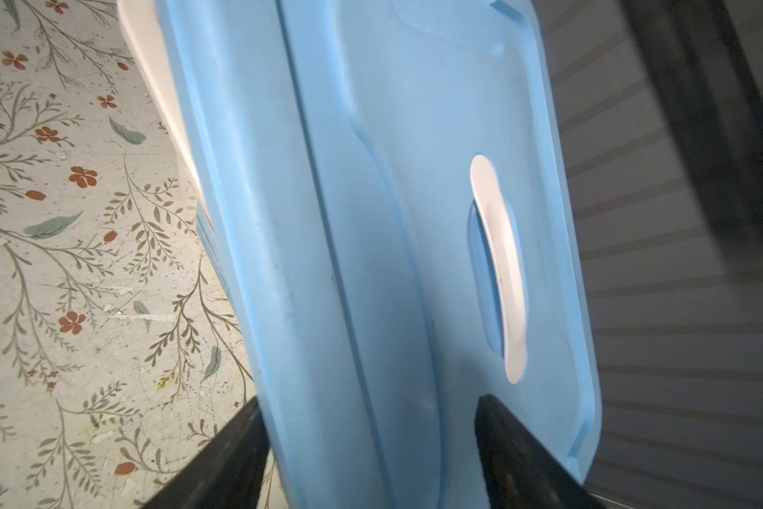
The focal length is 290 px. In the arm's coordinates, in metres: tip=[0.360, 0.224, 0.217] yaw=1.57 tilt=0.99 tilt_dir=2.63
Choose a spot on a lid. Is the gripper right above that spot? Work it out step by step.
Lid: at (344, 103)
Where the gripper would land: (232, 379)
Gap right in the image ≈ -0.028 m (measured in the arm's xy plane; from this camera angle, the point appears right of the landing spot)
Gap up in the image ≈ 0.085 m
Image right, in the arm's axes = (cos(yaw), sin(yaw)) = (cos(1.57), sin(1.57)) = (0.001, 1.000)
Image up, in the arm's axes = (-sin(yaw), cos(yaw)) = (-1.000, 0.001)
Move = gap right · image right + gap up · image up = -0.028 · (0.001, 1.000) + 0.085 · (-1.000, 0.001) = (-0.085, -0.028) m
Target = tip + move = (0.360, 0.224) + (-0.085, -0.028) = (0.275, 0.196) m
Distance to move = √((-0.085)² + (-0.028)²) = 0.089 m
Lined up (within 0.02 m)? 0.089 ≥ 0.02, so no
